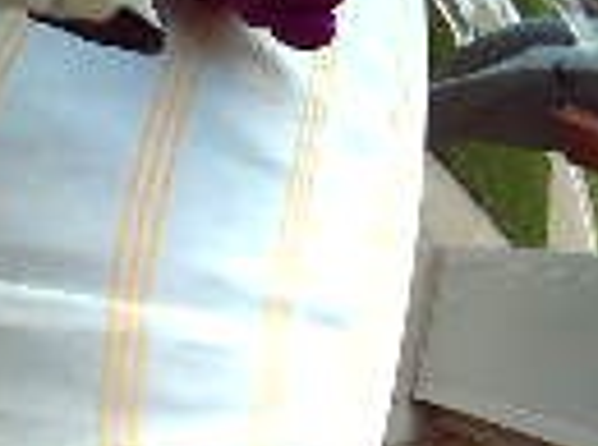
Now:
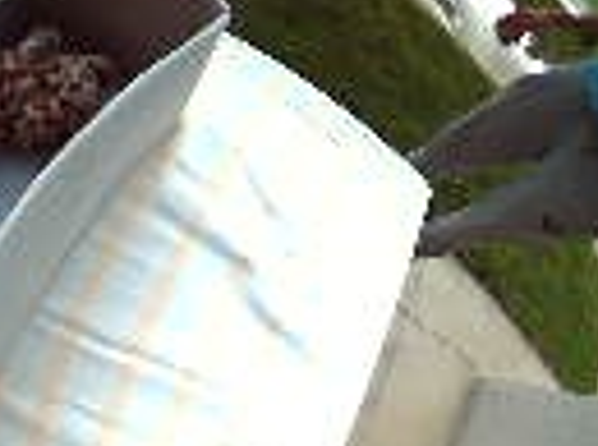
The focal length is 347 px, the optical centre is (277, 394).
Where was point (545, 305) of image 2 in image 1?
[487, 165]
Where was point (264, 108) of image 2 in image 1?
out of view
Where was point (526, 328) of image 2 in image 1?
[474, 190]
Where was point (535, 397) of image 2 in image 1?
[506, 260]
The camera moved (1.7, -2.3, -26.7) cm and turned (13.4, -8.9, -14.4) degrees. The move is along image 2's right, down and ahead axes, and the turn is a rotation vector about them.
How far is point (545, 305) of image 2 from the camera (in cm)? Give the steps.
Match in image 1: (487, 165)
Lens distortion: too large to triangulate
Depth by eye ~ 192.7 cm
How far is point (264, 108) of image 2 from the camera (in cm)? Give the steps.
Match in image 1: out of view, so can't triangulate
Depth by eye ~ 33.1 cm
